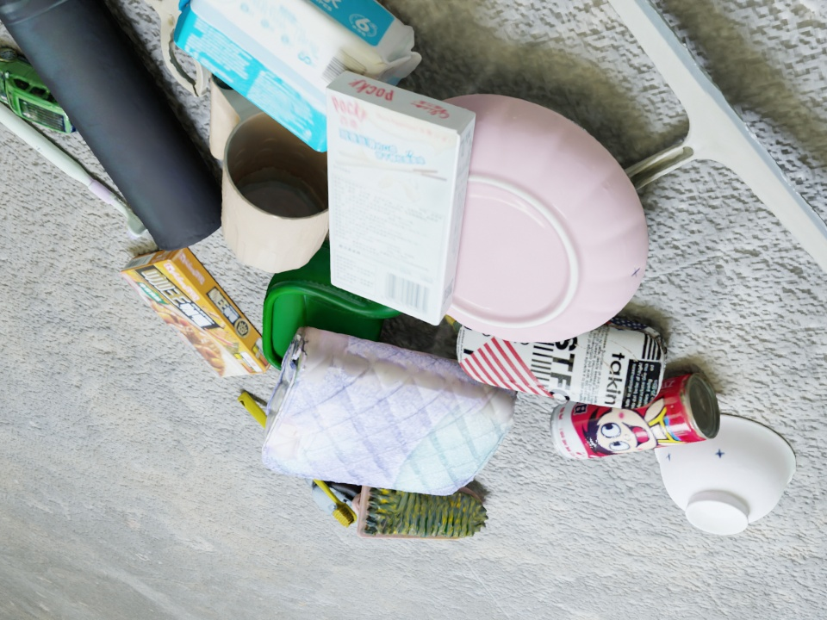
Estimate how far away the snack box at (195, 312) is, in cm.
77.7
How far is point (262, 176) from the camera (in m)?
0.524
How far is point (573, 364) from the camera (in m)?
0.595
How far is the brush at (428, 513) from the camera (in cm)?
85.0
